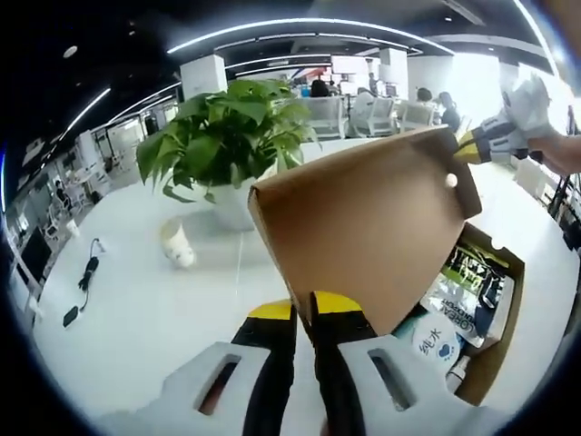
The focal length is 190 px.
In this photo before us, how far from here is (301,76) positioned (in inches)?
196.07

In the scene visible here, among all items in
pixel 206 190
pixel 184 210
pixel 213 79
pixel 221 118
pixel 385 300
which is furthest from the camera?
pixel 213 79

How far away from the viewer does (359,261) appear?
0.145 m

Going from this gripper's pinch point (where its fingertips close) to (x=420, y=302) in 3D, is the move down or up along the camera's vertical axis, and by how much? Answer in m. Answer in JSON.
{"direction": "down", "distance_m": 0.061}

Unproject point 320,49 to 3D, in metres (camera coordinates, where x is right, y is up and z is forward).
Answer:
(0.698, 5.057, 4.432)

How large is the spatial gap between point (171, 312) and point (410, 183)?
407 millimetres

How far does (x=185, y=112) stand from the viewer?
233 millimetres

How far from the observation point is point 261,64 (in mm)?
4685

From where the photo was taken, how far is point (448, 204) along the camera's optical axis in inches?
7.59

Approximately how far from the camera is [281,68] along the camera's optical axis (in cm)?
482.0

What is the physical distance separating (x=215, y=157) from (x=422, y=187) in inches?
11.47

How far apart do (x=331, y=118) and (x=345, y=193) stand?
7.544 feet

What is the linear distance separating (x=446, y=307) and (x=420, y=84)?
618.6cm

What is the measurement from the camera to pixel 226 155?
28.1cm

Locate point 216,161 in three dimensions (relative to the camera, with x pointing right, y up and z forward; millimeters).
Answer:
(-129, 78, 277)

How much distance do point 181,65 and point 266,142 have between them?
574.5cm

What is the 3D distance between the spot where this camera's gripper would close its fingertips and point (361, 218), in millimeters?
79

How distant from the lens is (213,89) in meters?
3.954

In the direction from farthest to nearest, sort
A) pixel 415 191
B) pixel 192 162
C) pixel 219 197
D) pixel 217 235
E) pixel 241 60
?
1. pixel 241 60
2. pixel 217 235
3. pixel 219 197
4. pixel 192 162
5. pixel 415 191

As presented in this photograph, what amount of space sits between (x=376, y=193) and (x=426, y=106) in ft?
9.501

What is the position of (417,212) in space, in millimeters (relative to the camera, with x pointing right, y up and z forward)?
(124, -1, 174)

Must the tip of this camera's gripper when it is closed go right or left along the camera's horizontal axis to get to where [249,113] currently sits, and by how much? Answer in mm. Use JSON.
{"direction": "left", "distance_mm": 54}

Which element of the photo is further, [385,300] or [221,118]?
[221,118]

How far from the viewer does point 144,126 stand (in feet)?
12.919

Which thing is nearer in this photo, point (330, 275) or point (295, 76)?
point (330, 275)

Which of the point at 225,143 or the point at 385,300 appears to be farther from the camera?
the point at 225,143

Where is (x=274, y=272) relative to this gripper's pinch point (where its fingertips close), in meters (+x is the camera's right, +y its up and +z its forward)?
(-0.038, -0.055, 0.190)
